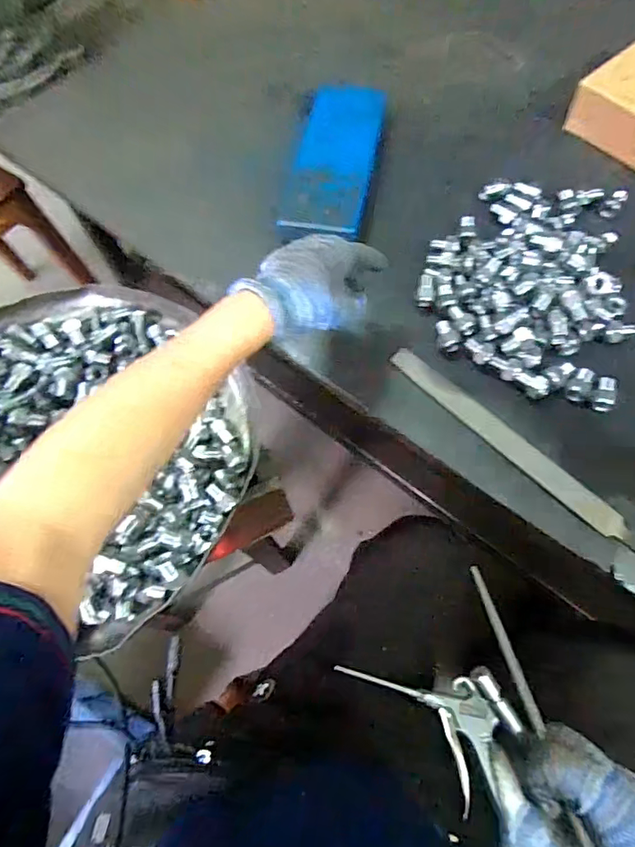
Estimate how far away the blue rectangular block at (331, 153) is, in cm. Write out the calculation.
Edges: (349, 85), (315, 233)
True size: about 18.2 cm
Size in pixels = sqrt((349 - 315)^2 + (233 - 85)^2) = 152 px
Focal length: about 500 px
Depth = focal length * true size / size in pixels = 500 * 18.2 / 152 = 59.9 cm
